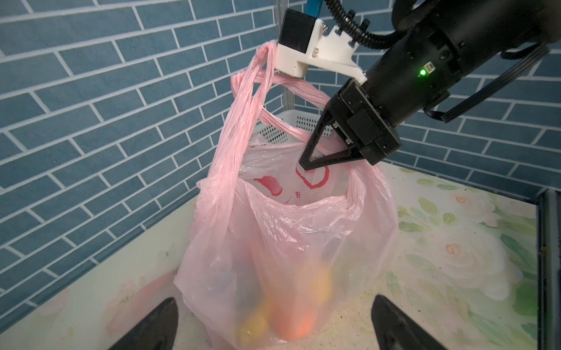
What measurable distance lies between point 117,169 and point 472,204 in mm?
834

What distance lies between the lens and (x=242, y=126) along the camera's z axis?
0.594 ft

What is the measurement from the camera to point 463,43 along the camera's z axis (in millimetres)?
131

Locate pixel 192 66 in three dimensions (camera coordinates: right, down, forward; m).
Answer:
(-0.209, -0.291, 0.505)

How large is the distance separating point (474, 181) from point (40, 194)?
102.2cm

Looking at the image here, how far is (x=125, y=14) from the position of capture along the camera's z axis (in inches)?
15.16

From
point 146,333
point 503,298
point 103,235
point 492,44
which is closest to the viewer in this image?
point 146,333

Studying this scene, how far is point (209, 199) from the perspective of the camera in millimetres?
172

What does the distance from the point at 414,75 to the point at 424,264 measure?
35.9 cm

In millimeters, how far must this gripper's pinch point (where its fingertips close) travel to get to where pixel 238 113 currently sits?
148

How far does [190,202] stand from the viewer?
584mm

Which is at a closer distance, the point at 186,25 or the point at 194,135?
the point at 186,25

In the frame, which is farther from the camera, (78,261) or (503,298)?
(78,261)

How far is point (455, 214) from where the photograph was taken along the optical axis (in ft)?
1.458

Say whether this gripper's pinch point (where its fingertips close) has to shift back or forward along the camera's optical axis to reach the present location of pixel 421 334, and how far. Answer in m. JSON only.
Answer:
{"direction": "back", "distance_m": 0.028}

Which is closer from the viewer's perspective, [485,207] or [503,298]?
[503,298]

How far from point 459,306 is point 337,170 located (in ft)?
1.028

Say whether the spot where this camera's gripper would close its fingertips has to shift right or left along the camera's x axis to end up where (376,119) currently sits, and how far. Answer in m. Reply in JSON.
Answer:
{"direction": "right", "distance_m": 0.084}

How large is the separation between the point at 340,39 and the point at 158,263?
0.514m

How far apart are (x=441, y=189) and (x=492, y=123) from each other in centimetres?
16.9

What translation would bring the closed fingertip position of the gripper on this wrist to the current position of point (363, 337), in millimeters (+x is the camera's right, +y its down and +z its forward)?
(138, 165, 207)

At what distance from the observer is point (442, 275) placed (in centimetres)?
35.4

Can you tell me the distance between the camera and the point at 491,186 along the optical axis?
51.9 cm

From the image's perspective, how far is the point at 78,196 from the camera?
42.8cm

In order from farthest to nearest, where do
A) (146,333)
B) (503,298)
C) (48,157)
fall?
1. (48,157)
2. (503,298)
3. (146,333)

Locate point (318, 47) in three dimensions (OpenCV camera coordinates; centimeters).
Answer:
(4.1, -12.1, 18.1)

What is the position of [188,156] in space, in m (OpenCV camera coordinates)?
(-0.250, -0.086, 0.576)
